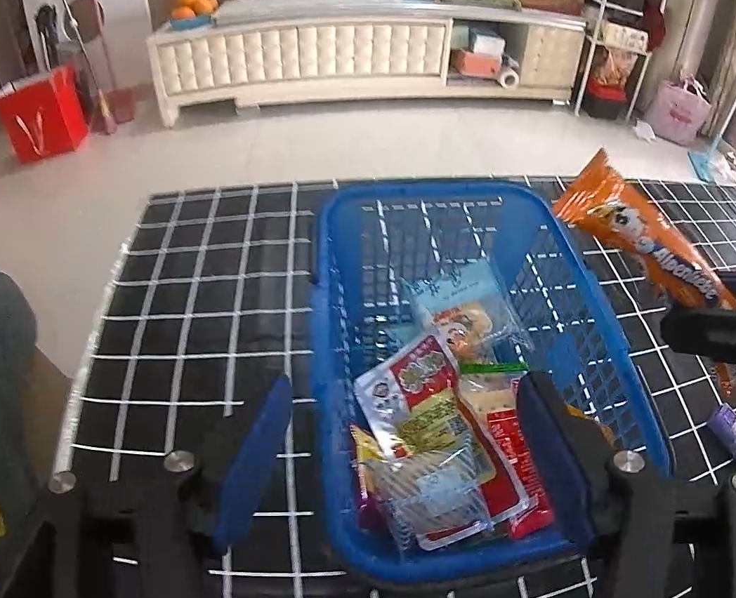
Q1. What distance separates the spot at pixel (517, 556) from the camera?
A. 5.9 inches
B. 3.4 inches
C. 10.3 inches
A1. A

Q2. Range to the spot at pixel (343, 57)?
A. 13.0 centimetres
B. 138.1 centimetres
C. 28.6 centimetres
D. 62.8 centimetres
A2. B

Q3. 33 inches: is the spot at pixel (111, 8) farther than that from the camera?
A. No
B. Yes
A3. B

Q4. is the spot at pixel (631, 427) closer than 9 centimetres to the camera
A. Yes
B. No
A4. B

